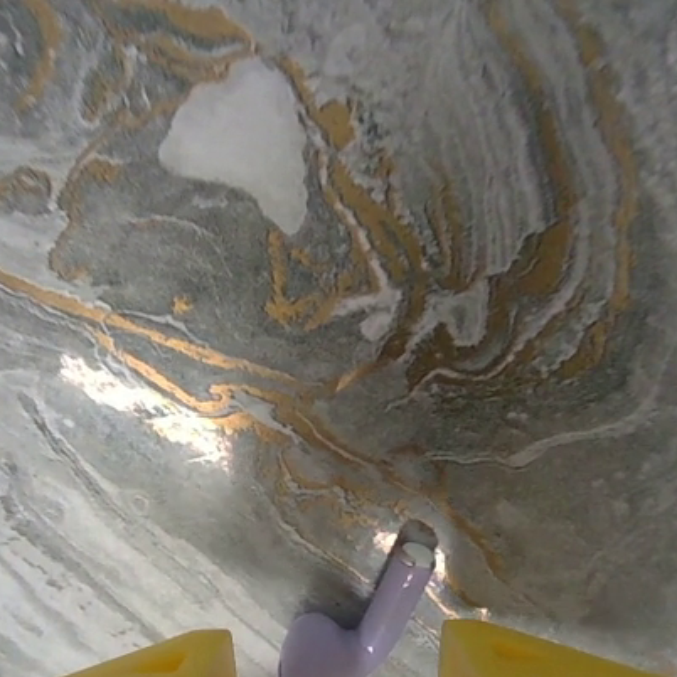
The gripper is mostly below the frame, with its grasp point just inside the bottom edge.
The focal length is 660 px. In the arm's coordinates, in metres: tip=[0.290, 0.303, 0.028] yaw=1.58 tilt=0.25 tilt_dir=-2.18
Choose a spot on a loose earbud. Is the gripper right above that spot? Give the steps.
Loose earbud: pixel (352, 637)
Spot straight below the gripper: (352, 601)
Error right in the image ≈ 0.001 m
Error up in the image ≈ -0.006 m
Image right, in the arm's axes = (cos(yaw), sin(yaw)) = (cos(1.58), sin(1.58)) = (-0.009, 1.000)
Image up, in the arm's axes = (-sin(yaw), cos(yaw)) = (-1.000, -0.009)
Move = error right * image right + error up * image up = 0.001 * (-0.009, 1.000) + (-0.006) * (-1.000, -0.009) = (0.006, 0.001) m
Target = tip + move = (0.290, 0.303) + (0.006, 0.001) = (0.296, 0.304) m
Distance to move = sqrt(0.006^2 + 0.001^2) = 0.006 m
Lined up (within 0.02 m)? 0.006 < 0.02, so yes
